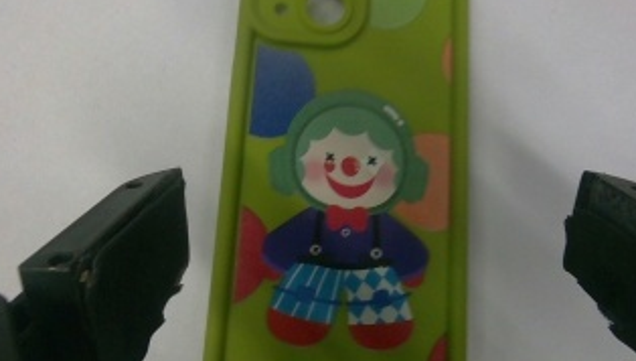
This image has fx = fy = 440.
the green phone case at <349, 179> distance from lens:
5 in.
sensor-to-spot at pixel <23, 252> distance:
5 in.
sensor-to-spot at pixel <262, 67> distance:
5 in.
